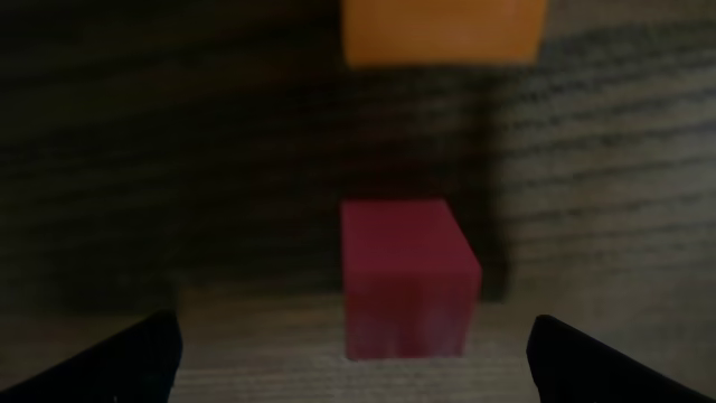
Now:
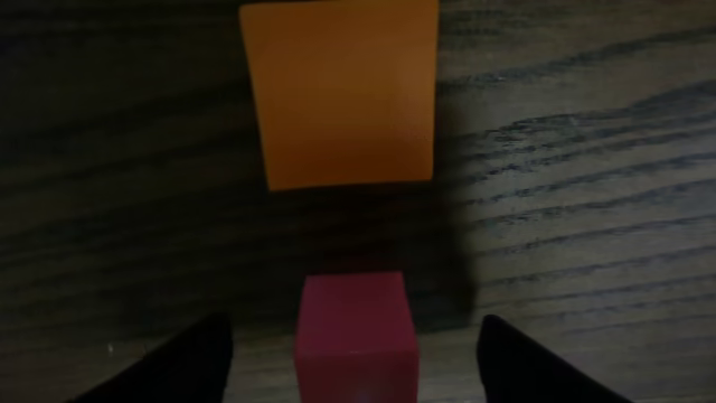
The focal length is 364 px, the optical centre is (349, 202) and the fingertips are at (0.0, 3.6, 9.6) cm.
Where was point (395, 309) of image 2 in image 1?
[446, 234]
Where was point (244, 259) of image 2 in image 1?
[274, 182]
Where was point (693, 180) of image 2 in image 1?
out of view
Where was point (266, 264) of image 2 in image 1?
[298, 189]
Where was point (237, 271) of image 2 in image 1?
[265, 196]
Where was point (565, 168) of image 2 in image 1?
[633, 89]
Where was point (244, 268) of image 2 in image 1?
[273, 192]
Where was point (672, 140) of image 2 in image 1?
out of view
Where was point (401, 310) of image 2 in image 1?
[453, 235]
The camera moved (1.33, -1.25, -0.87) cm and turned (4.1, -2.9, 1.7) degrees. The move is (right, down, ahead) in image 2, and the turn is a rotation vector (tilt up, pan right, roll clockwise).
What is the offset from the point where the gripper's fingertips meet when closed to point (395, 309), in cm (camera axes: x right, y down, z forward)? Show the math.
In image 1: (446, 234)
Lens distortion: small
With the camera's turn undone = (446, 234) rotated by (-4.1, 2.9, -1.7) degrees = (468, 258)
Parallax in x = 468 - 395 = 73 px
Pixels from centre = 468 - 349 = 119 px
Depth = (focal length * move right - pixels from centre * move ahead) / parallax = (364 * 1.33 - 119 * (-0.87)) / 73 = (484.12 - (-103.53)) / 73 = 587.65 / 73 = 8.0 cm
Right of the camera = (x - centre x) * depth / focal length = (395 - 349) * 8.0 / 364 = 1.0 cm
Down from the camera = (y - centre y) * depth / focal length = (309 - 202) * 8.0 / 364 = 2.4 cm
Offset = (right, down, depth) - fingertips = (1.0, 2.4, 8.0) - (0.0, 3.6, 9.6) = (1.0, -1.2, -1.6) cm
Between the fingers? maybe
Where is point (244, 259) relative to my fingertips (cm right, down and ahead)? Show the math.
In image 1: (274, 182)
Lens distortion: small
With the camera's turn undone = (274, 182) rotated by (-4.1, 2.9, -1.7) degrees = (293, 210)
Parallax in x = 293 - 244 = 49 px
Pixels from centre = 293 - 349 = -56 px
Depth = (focal length * move right - pixels from centre * move ahead) / parallax = (364 * 1.33 - (-56) * (-0.87)) / 49 = (484.12 - 48.72) / 49 = 435.4 / 49 = 8.9 cm
Right of the camera = (x - centre x) * depth / focal length = (244 - 349) * 8.9 / 364 = -2.6 cm
Down from the camera = (y - centre y) * depth / focal length = (259 - 202) * 8.9 / 364 = 1.4 cm
Offset = (right, down, depth) - fingertips = (-2.6, 1.4, 8.9) - (0.0, 3.6, 9.6) = (-2.6, -2.2, -0.7) cm
Between the fingers? no
